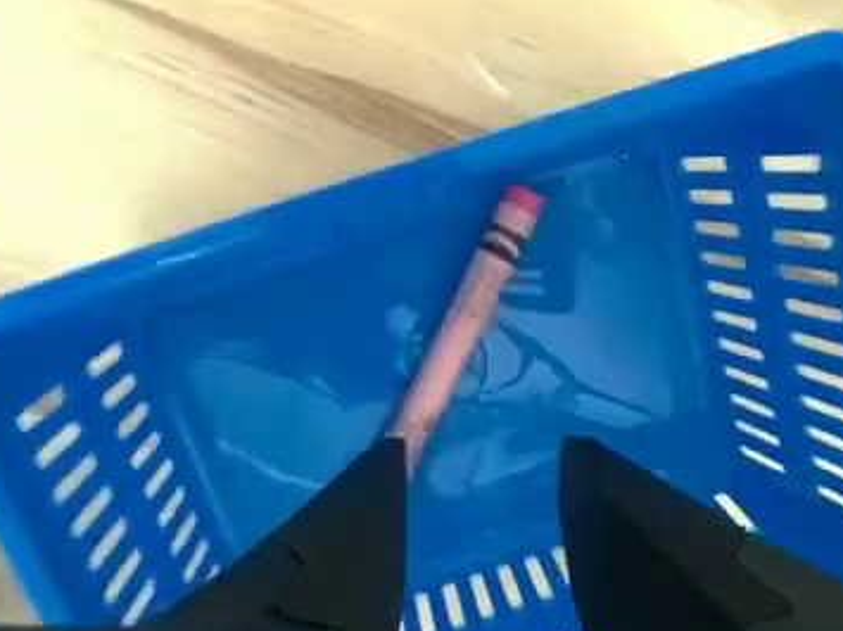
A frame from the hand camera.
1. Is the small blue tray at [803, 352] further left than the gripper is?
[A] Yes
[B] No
B
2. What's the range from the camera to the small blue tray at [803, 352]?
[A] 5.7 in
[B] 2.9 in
A
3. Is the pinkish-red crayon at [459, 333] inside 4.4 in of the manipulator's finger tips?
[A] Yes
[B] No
A
